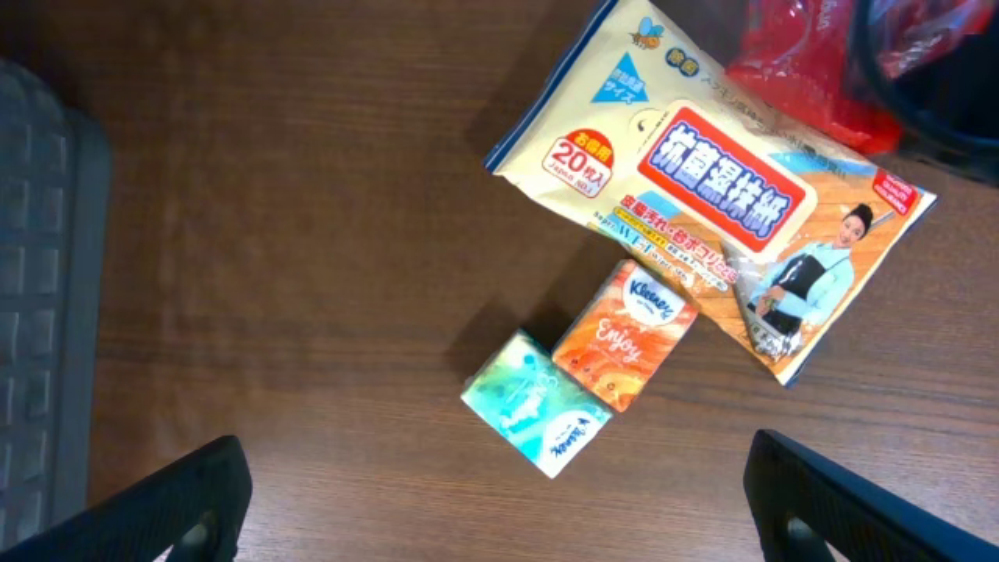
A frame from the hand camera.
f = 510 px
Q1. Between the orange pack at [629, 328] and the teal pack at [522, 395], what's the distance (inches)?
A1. 2.9in.

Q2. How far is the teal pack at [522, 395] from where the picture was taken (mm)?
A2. 295mm.

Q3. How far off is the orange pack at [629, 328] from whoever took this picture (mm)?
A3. 291mm.

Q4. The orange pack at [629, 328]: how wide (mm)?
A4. 73mm.

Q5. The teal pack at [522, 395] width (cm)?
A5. 5.0cm.

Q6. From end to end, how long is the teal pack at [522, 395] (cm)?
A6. 7.4cm.

